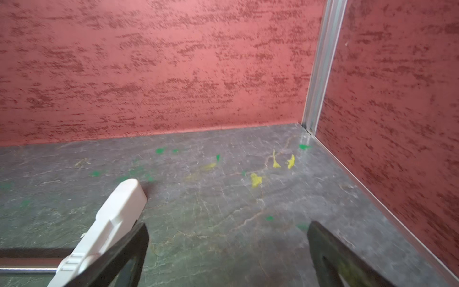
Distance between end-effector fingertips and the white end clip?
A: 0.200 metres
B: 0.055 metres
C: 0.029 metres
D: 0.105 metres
A
